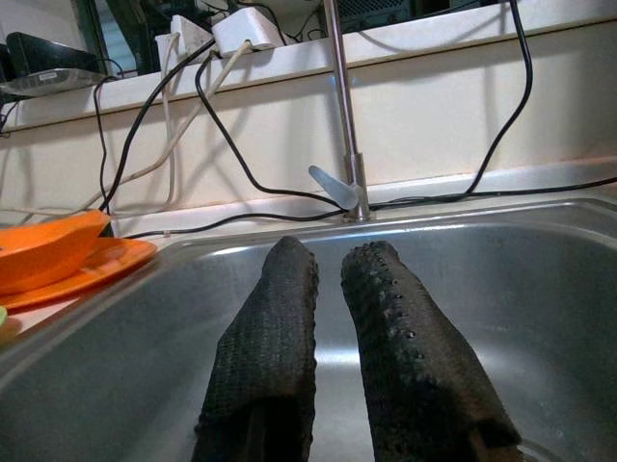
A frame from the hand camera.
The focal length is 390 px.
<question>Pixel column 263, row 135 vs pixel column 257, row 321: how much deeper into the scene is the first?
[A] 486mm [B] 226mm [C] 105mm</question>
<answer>A</answer>
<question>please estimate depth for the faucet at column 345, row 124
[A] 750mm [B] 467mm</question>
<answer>B</answer>
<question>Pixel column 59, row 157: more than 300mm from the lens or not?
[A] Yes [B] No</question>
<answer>A</answer>
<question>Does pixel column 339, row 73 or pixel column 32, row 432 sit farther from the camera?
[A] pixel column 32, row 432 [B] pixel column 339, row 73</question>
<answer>B</answer>
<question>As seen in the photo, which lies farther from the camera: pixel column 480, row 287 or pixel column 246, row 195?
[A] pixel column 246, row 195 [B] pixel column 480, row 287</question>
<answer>A</answer>
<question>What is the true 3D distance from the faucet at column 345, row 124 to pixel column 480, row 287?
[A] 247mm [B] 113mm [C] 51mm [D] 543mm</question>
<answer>A</answer>
